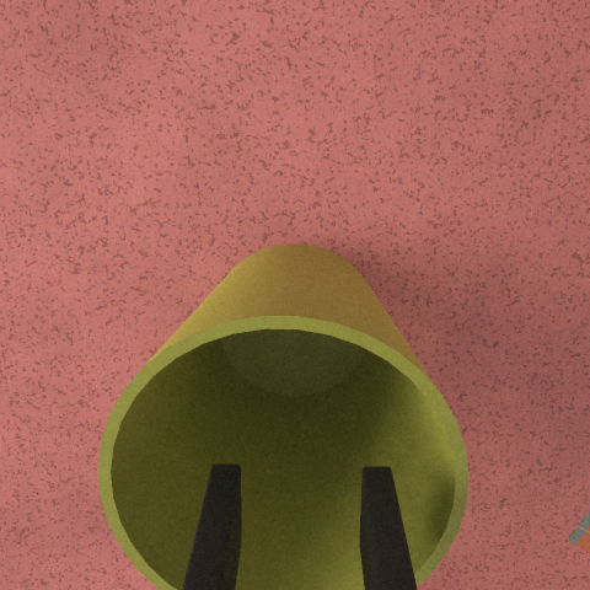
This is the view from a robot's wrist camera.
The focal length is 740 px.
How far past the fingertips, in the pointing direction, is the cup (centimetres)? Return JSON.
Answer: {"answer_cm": 7.5}
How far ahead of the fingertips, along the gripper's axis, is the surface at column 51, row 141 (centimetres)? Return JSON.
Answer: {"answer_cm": 9.5}
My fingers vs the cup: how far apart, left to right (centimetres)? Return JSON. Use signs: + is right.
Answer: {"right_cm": -0.6}
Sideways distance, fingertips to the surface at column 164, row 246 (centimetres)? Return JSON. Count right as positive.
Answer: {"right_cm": -4.8}
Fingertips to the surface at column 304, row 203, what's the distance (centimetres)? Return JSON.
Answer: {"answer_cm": 10.9}
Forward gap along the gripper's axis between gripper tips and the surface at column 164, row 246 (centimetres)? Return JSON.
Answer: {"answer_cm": 9.7}
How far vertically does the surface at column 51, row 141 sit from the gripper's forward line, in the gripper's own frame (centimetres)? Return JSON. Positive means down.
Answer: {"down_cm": -7.4}
